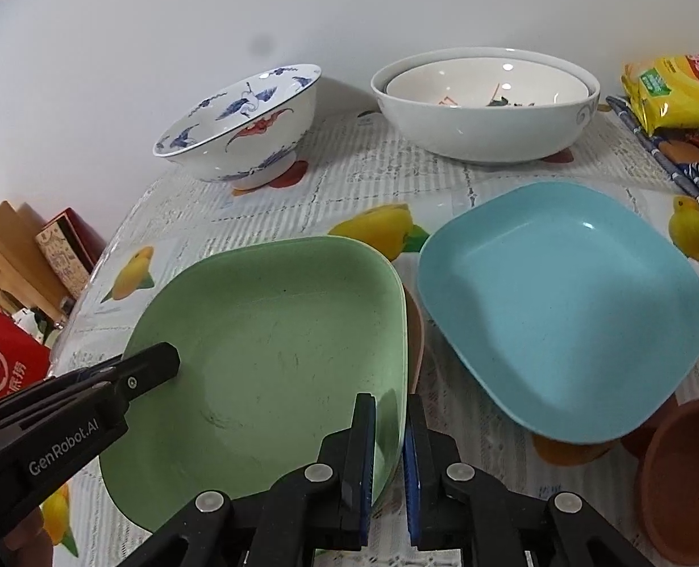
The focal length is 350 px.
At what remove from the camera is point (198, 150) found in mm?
249

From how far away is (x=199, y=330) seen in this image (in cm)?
18.4

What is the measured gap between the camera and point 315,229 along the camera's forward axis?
0.829 ft

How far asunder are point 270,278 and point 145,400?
0.304 feet

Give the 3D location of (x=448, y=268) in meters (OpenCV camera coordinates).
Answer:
(0.052, -0.008, 0.180)

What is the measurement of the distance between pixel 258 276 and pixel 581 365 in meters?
0.17

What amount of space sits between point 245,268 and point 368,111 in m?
0.28

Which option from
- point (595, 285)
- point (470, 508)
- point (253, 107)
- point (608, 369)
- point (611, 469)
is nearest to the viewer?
point (470, 508)

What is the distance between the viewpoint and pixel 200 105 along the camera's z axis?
34.5 cm

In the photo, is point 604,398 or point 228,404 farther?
point 228,404

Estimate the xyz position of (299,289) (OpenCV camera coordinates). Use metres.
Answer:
(-0.025, 0.003, 0.179)

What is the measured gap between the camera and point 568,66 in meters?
0.23

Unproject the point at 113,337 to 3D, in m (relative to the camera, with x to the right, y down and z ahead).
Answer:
(-0.207, 0.041, 0.253)

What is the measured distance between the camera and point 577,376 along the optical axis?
13.1 cm

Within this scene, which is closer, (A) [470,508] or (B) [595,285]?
(A) [470,508]

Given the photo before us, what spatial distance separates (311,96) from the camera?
275mm

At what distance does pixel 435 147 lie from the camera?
24.3cm

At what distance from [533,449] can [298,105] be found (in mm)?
289

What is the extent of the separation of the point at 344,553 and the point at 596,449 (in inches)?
4.80

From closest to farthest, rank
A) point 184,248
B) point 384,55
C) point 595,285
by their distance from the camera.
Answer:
point 595,285 < point 184,248 < point 384,55

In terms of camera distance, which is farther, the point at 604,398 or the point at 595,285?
the point at 595,285

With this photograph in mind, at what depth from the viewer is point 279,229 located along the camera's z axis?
0.879 feet

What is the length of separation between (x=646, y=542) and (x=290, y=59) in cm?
49.9
